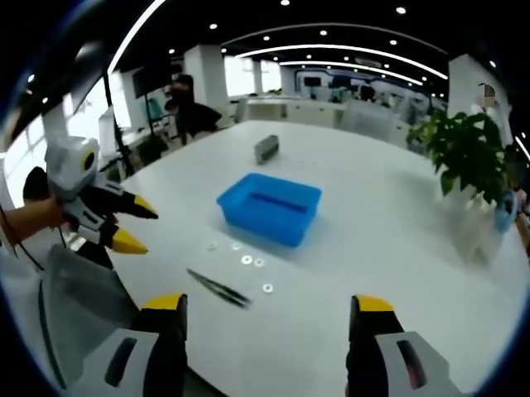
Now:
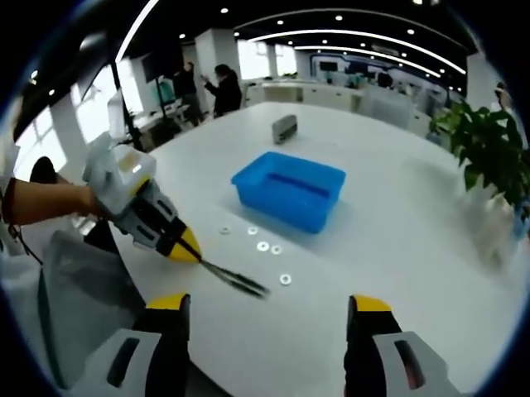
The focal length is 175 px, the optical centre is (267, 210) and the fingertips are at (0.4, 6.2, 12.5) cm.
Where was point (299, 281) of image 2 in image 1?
[281, 290]
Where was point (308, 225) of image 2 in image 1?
[288, 239]
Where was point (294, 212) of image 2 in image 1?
[274, 228]
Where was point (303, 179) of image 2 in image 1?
[283, 197]
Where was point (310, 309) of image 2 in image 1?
[291, 314]
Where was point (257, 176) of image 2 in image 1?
[241, 196]
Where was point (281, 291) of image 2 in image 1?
[265, 299]
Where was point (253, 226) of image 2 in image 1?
[237, 242]
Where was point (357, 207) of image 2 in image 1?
[336, 219]
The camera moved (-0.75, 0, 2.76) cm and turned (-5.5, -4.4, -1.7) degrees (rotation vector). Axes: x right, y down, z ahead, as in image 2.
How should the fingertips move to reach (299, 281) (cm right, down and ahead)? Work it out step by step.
Match in image 1: (281, 290)
Lens distortion: small
Corrected for the turn = (281, 290) rotated by (5.5, 4.4, 1.7) degrees = (292, 272)
Parallax in y = 272 - 281 = -9 px, too small to triangulate
Depth by eye ~ 21.2 cm
Right of the camera ~ 4.1 cm
Down from the camera ~ 9.2 cm
From the fingertips = (right, down, depth) - fingertips = (4.1, 9.2, 21.2) - (0.4, 6.2, 12.5) = (3.7, 3.0, 8.7) cm
Is that point where the fingertips would close? no
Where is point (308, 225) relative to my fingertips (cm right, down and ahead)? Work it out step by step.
Match in image 1: (288, 239)
Lens distortion: small
Corrected for the turn = (288, 239) rotated by (5.5, 4.4, 1.7) degrees = (301, 223)
Parallax in x = 301 - 308 = -7 px, too small to triangulate
Depth by eye ~ 25.7 cm
Right of the camera = (x - centre x) * depth / focal length = (308 - 267) * 25.7 / 175 = 6.0 cm
Down from the camera = (y - centre y) * depth / focal length = (225 - 210) * 25.7 / 175 = 2.2 cm
From the fingertips = (right, down, depth) - fingertips = (6.0, 2.2, 25.7) - (0.4, 6.2, 12.5) = (5.6, -4.0, 13.2) cm
Is that point where the fingertips would close? no
